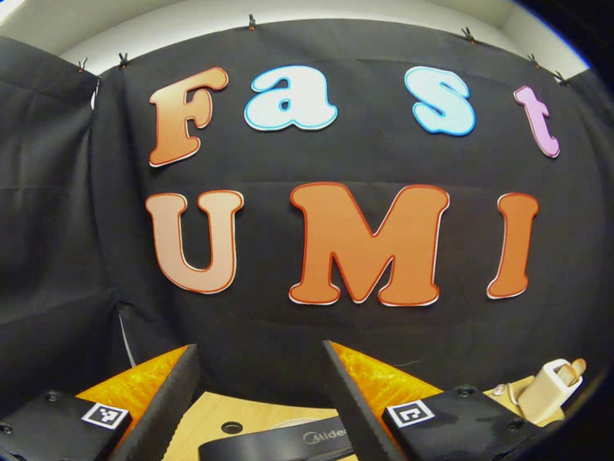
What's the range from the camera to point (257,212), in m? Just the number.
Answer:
0.605
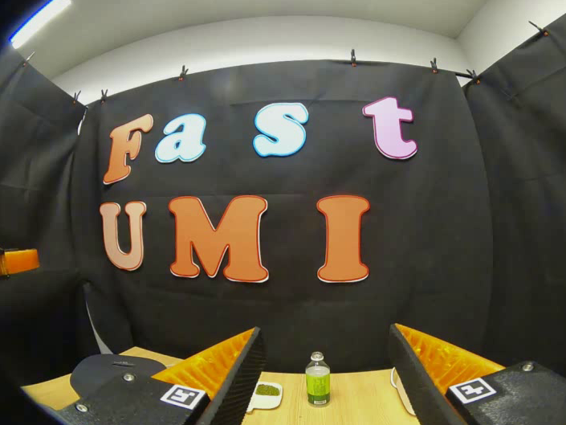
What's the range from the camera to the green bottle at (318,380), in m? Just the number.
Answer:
0.496
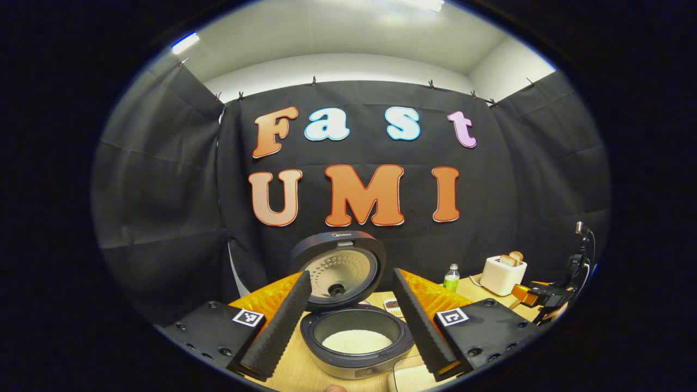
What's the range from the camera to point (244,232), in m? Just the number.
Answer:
0.867
